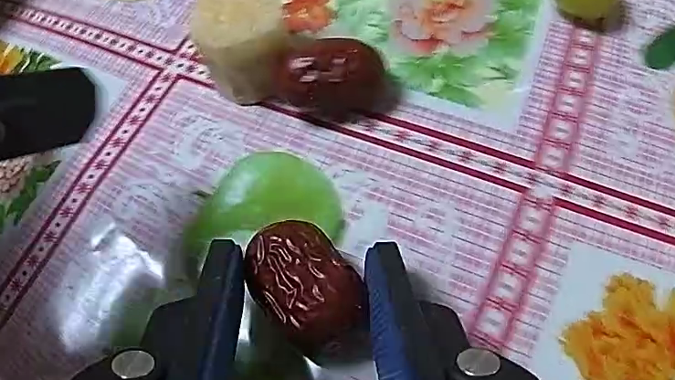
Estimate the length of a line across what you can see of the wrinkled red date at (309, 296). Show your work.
Actual size ~ 2.3 cm
Opposite edges: (276, 325), (354, 260)
Apparent size = sqrt((354 - 276)**2 + (325 - 260)**2) = 102 px
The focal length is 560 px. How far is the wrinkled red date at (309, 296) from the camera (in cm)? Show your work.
Distance from the camera = focal length * actual size / apparent size = 560 * 2.3 / 102 = 12.6 cm
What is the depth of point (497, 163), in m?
0.14
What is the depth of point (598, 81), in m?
0.15
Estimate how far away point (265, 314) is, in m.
0.12
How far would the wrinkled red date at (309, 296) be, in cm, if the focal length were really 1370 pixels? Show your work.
Distance from the camera = focal length * actual size / apparent size = 1370 * 2.3 / 102 = 30.9 cm
